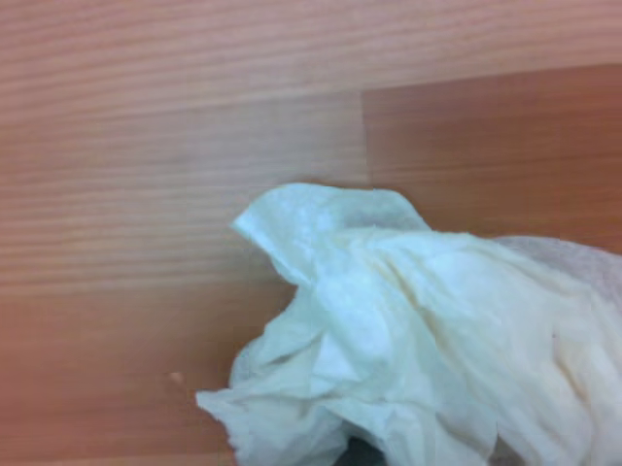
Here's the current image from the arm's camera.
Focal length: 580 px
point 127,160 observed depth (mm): 245
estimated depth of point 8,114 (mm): 243
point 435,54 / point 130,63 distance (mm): 123
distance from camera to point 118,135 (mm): 243
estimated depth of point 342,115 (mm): 233
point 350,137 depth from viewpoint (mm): 233
